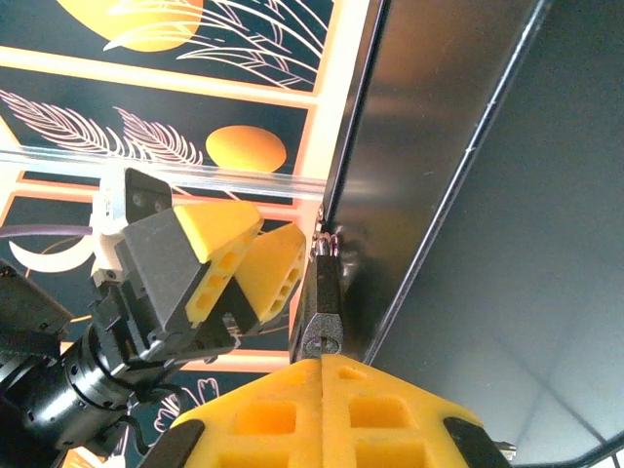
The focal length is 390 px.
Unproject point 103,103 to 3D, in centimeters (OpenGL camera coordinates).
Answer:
(-40.4, 26.1, -74.2)

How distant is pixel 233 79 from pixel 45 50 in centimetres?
31.3

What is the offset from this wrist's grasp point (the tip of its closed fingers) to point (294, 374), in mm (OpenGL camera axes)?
(-6, 5, 11)

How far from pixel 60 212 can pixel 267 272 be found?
783mm

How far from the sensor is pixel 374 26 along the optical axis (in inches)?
5.08

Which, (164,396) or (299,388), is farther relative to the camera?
(164,396)

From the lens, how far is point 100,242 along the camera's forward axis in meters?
0.232

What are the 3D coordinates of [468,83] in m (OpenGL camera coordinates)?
(0.031, 0.031, -0.076)

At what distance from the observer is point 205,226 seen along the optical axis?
7.04 inches

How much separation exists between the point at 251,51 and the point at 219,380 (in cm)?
59.9

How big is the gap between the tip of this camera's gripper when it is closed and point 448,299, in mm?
41

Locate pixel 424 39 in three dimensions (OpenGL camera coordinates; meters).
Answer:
(0.028, 0.050, -0.096)

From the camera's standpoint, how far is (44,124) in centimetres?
78.6

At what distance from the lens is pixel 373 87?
5.21 inches

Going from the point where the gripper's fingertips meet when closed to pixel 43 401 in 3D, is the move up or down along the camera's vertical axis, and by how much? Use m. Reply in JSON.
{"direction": "down", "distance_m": 0.063}

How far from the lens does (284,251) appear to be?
0.804 ft

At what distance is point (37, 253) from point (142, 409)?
391mm

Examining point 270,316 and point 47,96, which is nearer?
point 270,316

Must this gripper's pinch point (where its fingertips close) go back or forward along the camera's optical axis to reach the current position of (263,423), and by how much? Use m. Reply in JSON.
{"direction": "back", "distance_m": 0.021}

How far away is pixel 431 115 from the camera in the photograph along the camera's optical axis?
3.60 inches

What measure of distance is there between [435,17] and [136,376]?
0.708 feet

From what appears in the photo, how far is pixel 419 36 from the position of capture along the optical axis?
10.0 cm

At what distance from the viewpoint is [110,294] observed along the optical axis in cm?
19.2

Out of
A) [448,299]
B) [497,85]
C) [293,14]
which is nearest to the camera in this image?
[497,85]

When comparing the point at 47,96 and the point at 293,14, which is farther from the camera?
the point at 47,96

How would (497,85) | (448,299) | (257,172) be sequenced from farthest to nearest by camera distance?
(257,172) → (448,299) → (497,85)

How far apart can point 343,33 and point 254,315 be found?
0.542m
